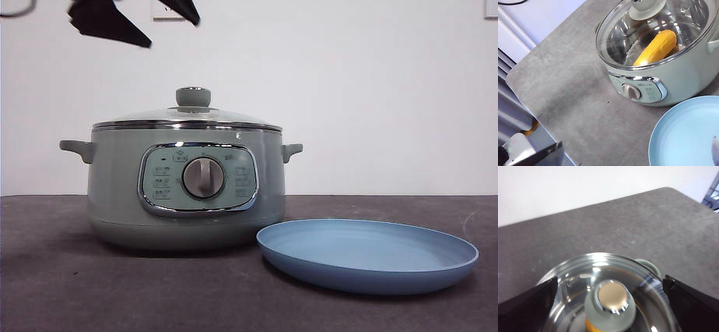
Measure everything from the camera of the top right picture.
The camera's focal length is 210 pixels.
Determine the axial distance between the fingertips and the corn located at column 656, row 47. 33.6 centimetres
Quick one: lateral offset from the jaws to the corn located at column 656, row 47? right 3.4 centimetres
